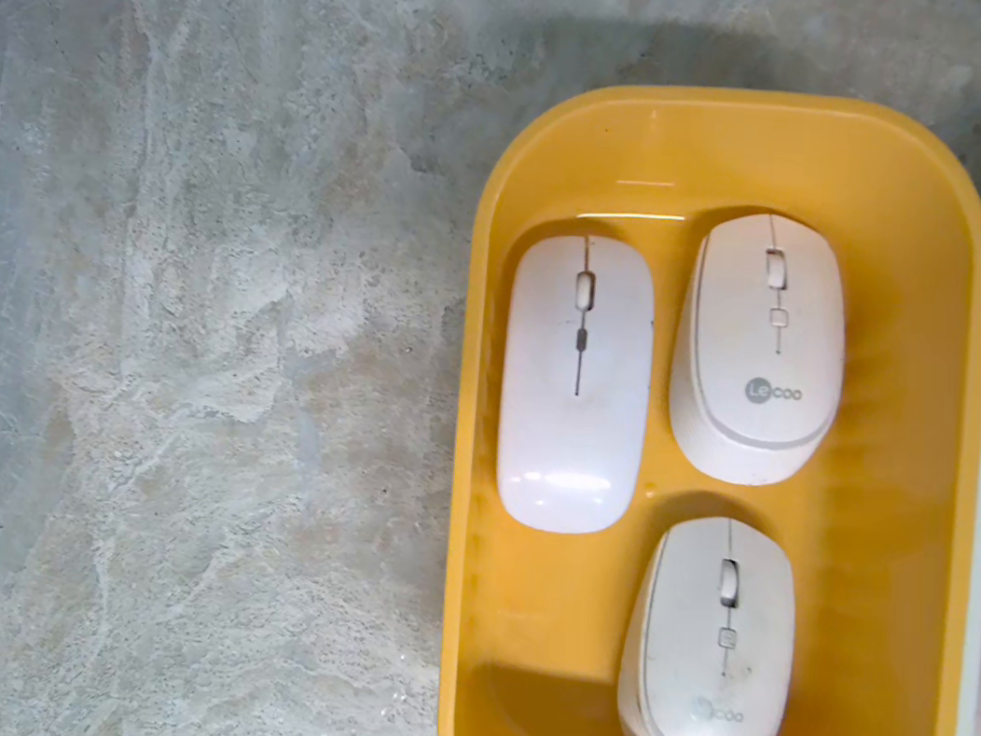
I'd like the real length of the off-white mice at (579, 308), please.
About 11.1 cm.

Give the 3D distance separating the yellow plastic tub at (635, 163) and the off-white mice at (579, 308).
About 5.2 cm.

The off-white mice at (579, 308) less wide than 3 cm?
No.

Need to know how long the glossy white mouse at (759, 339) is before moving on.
About 10.0 cm.

